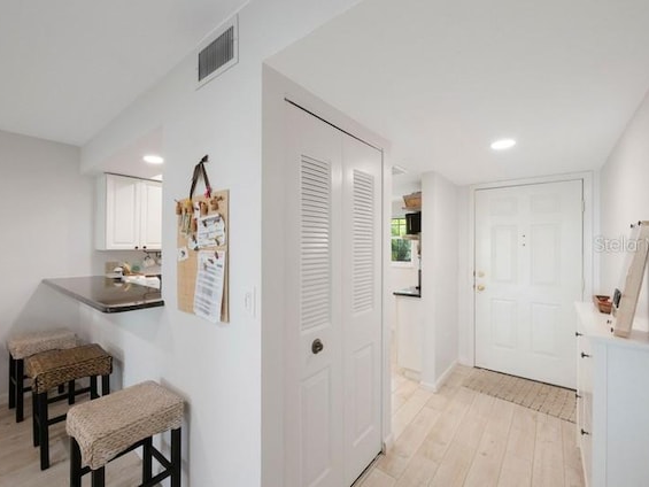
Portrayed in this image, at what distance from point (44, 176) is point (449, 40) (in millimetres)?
3583

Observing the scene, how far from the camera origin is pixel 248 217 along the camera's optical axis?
1.24m

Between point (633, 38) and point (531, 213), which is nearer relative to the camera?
point (633, 38)

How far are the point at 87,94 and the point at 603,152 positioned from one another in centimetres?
381

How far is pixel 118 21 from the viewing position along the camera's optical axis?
134 centimetres

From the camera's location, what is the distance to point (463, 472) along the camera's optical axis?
6.35 feet

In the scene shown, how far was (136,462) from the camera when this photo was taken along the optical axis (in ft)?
6.44

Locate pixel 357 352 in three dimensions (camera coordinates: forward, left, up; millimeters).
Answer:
(1853, -201, -665)

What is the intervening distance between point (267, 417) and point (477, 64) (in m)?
1.68

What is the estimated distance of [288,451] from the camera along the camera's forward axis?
1.33 metres

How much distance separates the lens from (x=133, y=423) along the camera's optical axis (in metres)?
1.36

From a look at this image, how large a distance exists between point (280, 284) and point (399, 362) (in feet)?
8.47

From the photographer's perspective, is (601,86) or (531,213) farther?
(531,213)

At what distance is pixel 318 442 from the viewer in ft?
4.94

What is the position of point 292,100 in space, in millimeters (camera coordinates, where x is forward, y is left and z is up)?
(1362, 148, 649)

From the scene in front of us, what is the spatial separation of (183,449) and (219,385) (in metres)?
0.57

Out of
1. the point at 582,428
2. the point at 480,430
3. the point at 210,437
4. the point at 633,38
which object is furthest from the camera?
the point at 480,430

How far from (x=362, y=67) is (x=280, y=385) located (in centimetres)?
138

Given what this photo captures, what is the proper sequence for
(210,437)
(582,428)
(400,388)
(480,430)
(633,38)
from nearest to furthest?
(633,38) < (210,437) < (582,428) < (480,430) < (400,388)

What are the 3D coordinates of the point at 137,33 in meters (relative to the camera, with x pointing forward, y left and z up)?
(1.42, 0.90, 1.01)

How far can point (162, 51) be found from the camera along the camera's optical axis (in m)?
1.55

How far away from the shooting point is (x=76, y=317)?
9.97ft
